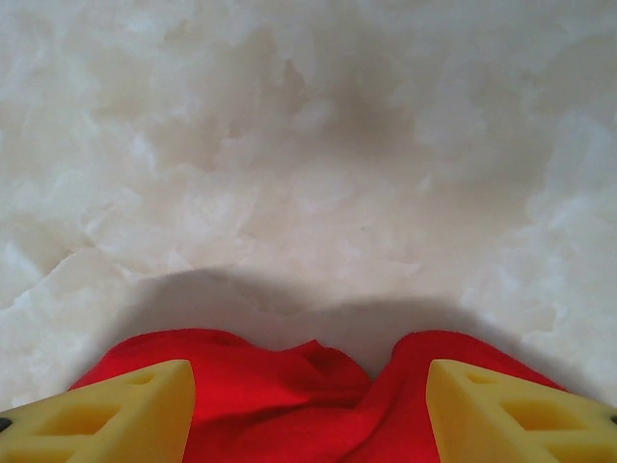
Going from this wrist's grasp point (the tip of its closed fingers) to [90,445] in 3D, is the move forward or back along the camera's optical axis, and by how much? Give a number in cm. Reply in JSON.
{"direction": "back", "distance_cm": 3.6}

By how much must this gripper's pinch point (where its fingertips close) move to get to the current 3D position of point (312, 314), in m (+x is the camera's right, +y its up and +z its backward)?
(0.001, 0.001, -0.070)

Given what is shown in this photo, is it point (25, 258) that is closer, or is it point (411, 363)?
point (411, 363)

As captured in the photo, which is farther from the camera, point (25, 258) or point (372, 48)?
point (25, 258)

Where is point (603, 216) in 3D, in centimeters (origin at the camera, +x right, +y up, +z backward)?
(11.4, 0.7, -14.4)

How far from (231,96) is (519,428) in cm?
15.5

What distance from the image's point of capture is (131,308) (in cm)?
17.7

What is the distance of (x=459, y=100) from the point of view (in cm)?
15.1

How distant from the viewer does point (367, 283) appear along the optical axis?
0.16 m

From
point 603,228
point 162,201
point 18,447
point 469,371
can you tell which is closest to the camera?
point 18,447

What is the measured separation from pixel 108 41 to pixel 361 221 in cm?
14.2

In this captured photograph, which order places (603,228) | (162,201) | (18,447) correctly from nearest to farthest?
(18,447) → (603,228) → (162,201)

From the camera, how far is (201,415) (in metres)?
0.15

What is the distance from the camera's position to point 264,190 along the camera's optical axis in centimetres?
16.5

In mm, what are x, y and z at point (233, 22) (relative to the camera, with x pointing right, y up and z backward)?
(-33, 93, -164)

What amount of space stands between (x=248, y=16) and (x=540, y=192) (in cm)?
14.1

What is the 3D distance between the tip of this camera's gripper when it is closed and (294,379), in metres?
0.06

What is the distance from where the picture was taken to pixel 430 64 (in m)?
0.15

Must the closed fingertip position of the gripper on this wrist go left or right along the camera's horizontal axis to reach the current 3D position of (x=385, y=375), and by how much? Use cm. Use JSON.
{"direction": "right", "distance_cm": 2.9}

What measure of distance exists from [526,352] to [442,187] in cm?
7.4

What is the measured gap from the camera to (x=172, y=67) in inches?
6.65

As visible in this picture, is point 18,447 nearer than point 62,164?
Yes

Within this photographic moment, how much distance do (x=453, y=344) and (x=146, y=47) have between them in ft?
0.60

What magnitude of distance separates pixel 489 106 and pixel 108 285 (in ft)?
0.61

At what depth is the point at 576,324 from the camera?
0.483ft

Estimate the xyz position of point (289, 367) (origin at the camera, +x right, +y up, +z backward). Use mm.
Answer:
(-8, -52, -150)

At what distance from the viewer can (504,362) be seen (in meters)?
0.14
